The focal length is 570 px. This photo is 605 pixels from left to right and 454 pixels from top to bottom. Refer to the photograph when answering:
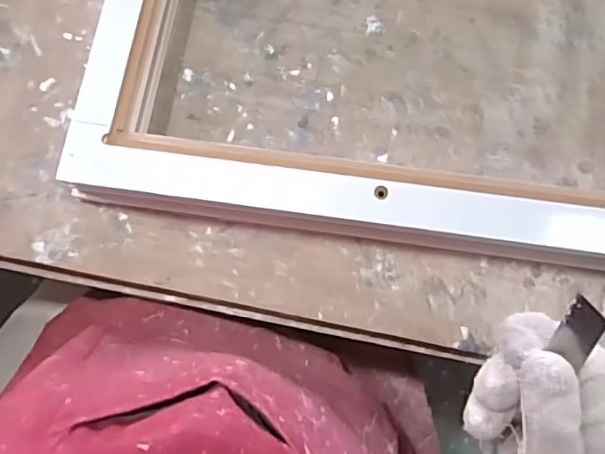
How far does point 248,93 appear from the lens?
42.9cm

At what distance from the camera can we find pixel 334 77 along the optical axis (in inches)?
16.68

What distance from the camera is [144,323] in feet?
1.441

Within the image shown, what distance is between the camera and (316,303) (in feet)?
1.318

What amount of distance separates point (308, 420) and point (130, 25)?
0.947 ft

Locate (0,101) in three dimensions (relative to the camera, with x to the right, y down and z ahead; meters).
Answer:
(-0.234, -0.099, 0.449)

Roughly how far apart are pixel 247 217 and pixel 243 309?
0.065 meters

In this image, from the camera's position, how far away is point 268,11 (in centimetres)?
43.6

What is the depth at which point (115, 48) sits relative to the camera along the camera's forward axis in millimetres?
391

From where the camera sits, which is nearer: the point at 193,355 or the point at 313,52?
the point at 193,355

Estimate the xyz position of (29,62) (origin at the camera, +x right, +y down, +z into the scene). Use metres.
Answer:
(-0.215, -0.131, 0.451)

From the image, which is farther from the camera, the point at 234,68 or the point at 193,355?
the point at 234,68

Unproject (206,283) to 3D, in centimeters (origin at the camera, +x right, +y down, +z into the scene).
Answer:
(-6.7, 3.8, 41.3)

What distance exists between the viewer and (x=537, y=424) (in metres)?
0.270

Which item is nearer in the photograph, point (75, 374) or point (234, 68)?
point (75, 374)

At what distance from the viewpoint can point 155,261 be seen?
41.7cm

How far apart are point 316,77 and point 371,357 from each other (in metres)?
0.280

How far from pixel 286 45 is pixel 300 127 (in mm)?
68

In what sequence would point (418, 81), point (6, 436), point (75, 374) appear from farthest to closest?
point (418, 81) > point (75, 374) > point (6, 436)

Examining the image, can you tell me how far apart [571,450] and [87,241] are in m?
0.333

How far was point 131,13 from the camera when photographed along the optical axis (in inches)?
15.55

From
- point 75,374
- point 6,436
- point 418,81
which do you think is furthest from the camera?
point 418,81

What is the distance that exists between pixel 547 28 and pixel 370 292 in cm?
24.3
